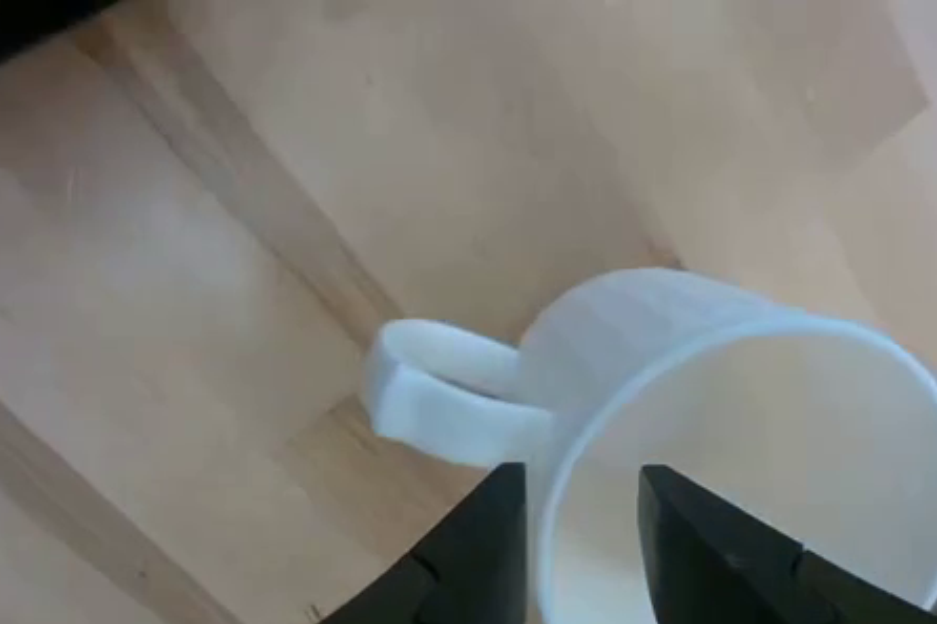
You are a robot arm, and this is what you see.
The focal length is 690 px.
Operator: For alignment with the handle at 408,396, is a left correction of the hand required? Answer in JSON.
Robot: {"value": true}
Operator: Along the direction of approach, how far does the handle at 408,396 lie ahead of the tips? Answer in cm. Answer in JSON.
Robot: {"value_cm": 2.2}
